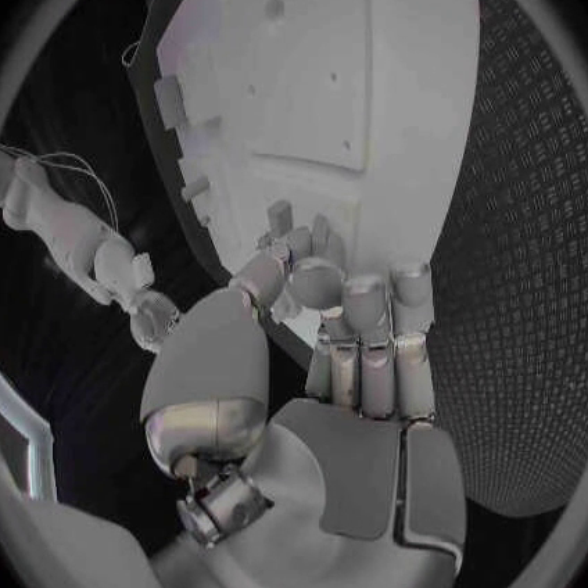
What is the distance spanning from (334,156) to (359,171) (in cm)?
1.7

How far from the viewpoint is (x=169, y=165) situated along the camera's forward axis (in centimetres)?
35.7

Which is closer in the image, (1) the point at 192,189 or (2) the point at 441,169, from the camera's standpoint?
(2) the point at 441,169

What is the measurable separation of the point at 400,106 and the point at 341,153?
0.129ft

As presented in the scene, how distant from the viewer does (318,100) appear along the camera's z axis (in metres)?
0.086

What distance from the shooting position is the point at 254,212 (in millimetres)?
205

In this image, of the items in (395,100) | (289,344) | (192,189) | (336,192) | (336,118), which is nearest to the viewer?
(395,100)

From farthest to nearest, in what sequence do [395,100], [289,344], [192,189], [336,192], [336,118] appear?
[289,344] > [192,189] > [336,192] > [336,118] > [395,100]

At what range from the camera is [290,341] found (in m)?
0.360

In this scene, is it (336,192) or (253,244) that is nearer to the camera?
(336,192)

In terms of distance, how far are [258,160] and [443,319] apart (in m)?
0.187

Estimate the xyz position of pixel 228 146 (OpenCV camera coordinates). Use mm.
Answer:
(-72, -127, 174)

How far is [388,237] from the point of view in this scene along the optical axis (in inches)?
4.37

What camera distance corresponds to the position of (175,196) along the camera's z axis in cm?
44.3

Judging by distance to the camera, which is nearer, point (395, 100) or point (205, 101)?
point (395, 100)

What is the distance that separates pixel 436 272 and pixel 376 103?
9.0cm

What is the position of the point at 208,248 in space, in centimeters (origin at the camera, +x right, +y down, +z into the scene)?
(-21.7, -9.1, 44.9)

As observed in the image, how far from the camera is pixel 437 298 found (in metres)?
0.110

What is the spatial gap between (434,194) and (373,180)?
3.6 centimetres

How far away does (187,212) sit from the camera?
430 millimetres

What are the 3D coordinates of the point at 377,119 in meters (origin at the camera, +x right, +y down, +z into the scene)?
(0.043, -0.073, 0.077)

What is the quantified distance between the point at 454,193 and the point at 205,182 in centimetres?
25.6

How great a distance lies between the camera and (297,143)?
11.2 cm
